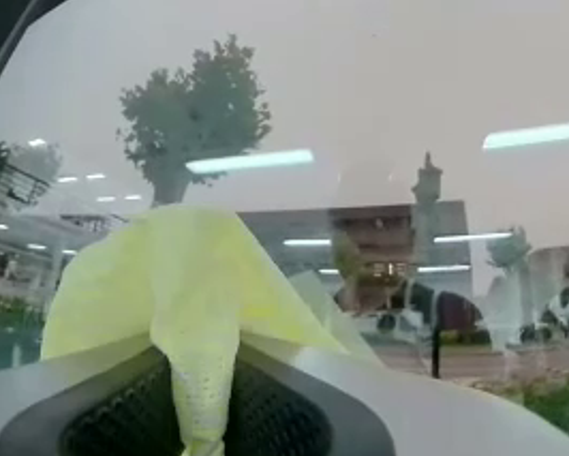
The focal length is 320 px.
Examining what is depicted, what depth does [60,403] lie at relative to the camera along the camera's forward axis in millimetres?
68

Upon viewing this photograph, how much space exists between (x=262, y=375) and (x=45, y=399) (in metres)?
0.060

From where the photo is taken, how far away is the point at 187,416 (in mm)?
89

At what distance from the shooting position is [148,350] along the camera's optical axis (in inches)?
3.38

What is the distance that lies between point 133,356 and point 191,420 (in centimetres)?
2.7

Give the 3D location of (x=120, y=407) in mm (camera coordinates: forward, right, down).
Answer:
(78, -42, 51)

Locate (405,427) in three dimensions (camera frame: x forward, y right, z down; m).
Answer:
(0.083, 0.033, 0.053)

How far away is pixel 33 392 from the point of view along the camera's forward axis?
0.067 metres

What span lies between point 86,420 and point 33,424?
1.4 centimetres

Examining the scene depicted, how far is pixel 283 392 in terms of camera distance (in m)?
0.091

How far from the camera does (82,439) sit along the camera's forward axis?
7.0 cm

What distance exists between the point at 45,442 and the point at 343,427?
75mm

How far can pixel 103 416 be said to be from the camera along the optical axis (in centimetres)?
7.4

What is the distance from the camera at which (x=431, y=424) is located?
0.083 metres

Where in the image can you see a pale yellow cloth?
(178, 307)
